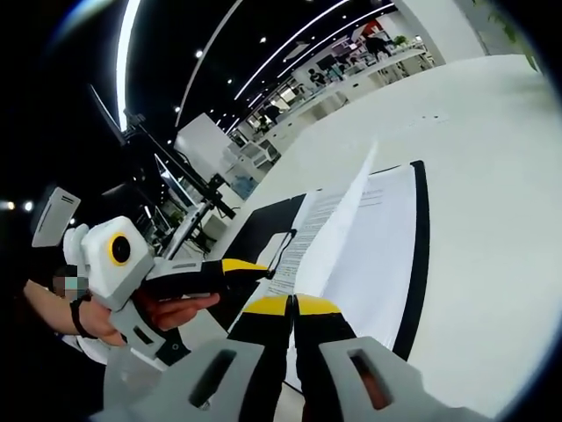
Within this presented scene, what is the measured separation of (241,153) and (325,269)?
364.5 centimetres

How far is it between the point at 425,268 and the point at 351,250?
90 mm

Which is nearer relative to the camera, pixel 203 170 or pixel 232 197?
pixel 232 197

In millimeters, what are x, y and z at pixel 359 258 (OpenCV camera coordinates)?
(78, 46, 188)

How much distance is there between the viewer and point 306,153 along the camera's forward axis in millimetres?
648

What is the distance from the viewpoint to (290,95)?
4906 mm

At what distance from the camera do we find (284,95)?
4889mm

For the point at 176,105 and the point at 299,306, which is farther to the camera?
the point at 176,105

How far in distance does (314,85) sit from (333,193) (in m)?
6.065

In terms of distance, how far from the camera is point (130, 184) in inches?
49.68

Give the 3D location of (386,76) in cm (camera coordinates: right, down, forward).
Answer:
(221.9, -311.0, 286.7)

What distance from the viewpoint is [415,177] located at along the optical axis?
209mm

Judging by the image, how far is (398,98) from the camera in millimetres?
439

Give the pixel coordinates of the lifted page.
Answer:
[338,229]

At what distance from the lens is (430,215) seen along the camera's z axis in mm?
160

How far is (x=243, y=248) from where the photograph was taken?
1.440 feet

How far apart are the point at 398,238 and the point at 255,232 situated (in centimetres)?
34.8

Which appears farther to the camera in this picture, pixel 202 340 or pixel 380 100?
pixel 380 100
